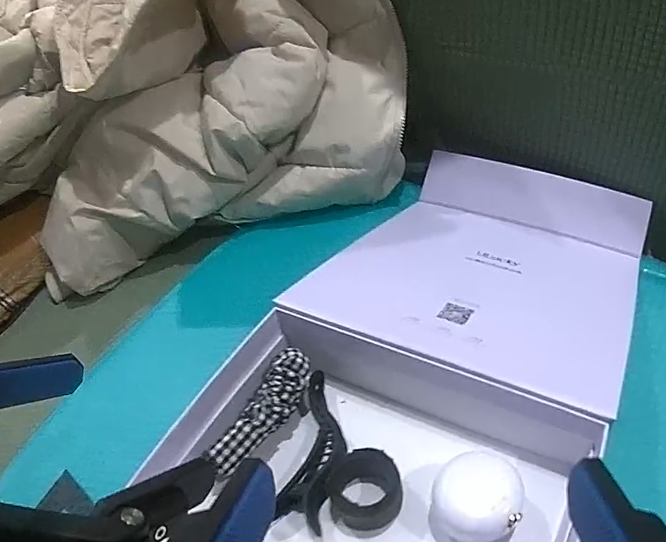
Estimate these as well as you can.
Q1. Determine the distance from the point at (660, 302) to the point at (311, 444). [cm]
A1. About 29.9 centimeters apart.

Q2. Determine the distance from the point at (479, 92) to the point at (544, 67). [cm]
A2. About 7.2 centimeters apart.

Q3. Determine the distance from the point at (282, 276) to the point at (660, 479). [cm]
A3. About 34.2 centimeters apart.

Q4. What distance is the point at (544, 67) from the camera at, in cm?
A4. The point at (544, 67) sits about 37.1 centimeters away.

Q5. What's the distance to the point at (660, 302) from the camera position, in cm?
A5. Depth: 32.8 centimeters.

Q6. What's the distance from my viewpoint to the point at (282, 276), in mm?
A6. I'd estimate 431 millimeters.

